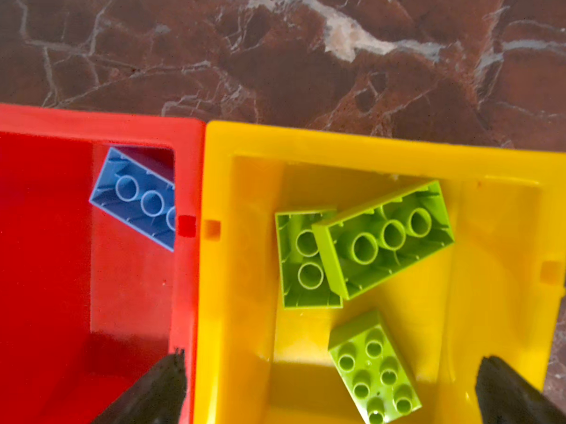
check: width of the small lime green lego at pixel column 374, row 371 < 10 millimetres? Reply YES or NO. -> NO
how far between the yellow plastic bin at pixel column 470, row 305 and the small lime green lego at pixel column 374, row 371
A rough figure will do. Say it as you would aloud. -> Sixty millimetres
